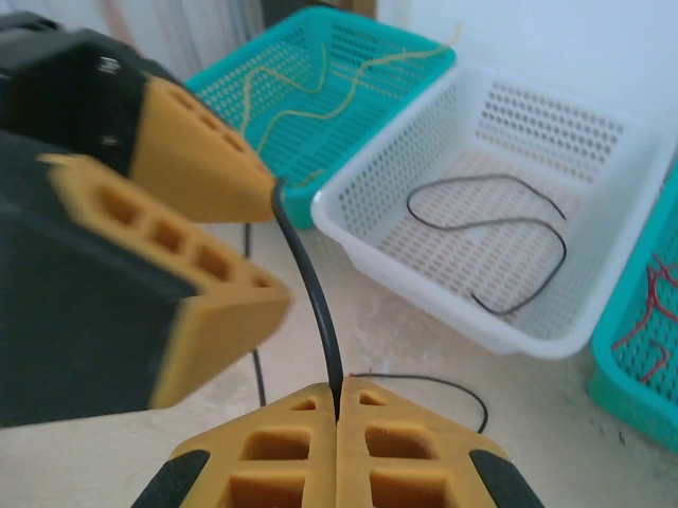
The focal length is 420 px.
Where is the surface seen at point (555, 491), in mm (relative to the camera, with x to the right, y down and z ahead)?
(184, 201, 347)

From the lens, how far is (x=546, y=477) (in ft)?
1.16

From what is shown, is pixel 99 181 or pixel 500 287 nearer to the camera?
pixel 99 181

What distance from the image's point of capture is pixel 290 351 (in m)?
0.43

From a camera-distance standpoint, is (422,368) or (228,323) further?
(422,368)

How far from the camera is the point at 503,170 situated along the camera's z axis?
561 mm

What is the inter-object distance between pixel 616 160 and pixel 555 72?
7.34 inches

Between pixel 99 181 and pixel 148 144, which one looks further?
pixel 148 144

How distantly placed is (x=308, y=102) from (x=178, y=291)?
25.28 inches

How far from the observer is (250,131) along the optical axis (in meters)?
0.62

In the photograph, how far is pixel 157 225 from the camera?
0.09 metres

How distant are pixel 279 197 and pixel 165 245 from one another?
7.9 cm

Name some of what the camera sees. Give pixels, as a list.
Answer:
- taut black cable (314, 302)

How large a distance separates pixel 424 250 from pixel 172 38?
578mm

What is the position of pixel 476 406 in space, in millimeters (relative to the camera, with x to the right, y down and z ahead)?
(131, 146, 389)

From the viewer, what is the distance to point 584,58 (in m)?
0.57

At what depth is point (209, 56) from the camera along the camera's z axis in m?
0.79

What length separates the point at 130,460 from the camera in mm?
372
